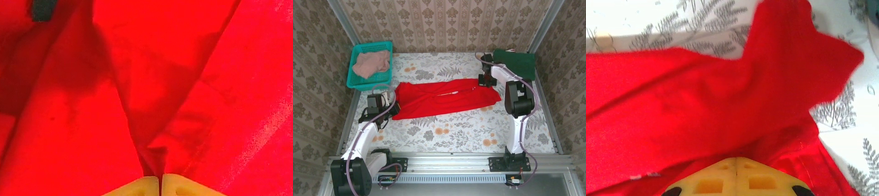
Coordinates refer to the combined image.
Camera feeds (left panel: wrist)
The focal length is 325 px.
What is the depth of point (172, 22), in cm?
20.0
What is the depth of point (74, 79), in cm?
17.4
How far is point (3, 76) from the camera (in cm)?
16.1
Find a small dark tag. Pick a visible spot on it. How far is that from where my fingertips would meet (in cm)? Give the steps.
Where the fingertips would meet: pixel (159, 191), depth ≈ 9.4 cm
Small dark tag: pixel (46, 2), depth ≈ 17.0 cm
Ahead = object depth − fingertip depth = 17.0 − 9.4 = 7.6 cm
Right of the fingertips ≈ -5.8 cm
Down from the fingertips ≈ -7.1 cm
Distance = √(ahead² + right² + down²) = √(7.6² + (-5.8)² + (-7.1)²) = 11.9 cm
